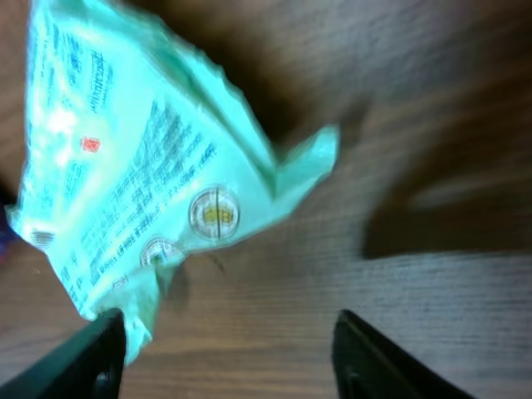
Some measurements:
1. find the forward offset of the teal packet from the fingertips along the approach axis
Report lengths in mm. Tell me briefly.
It's 8 mm.
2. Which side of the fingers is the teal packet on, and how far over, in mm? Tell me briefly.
About 16 mm left, I think.
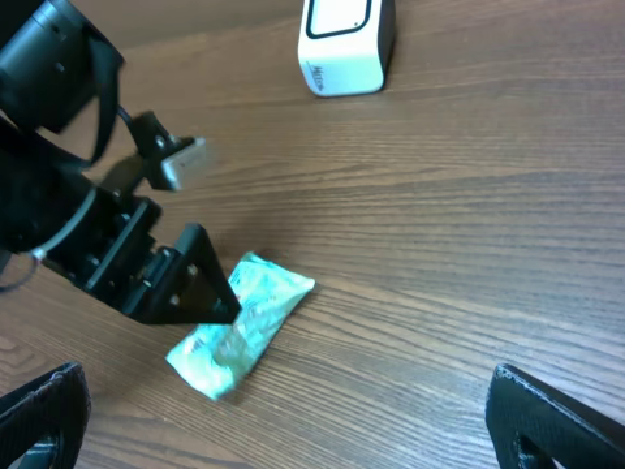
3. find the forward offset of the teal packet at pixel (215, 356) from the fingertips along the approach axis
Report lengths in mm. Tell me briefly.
It's 197 mm.
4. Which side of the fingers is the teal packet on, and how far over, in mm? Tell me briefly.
About 58 mm left, I think.
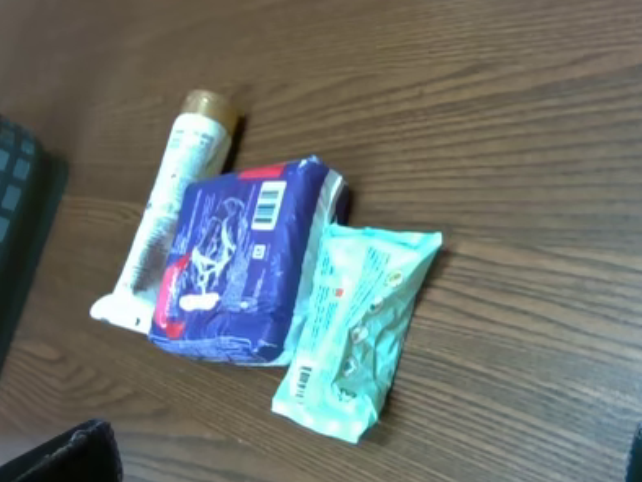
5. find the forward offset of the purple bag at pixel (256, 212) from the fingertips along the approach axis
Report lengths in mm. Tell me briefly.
It's 244 mm.
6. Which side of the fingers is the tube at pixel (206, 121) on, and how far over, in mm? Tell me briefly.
About 133 mm left, I think.
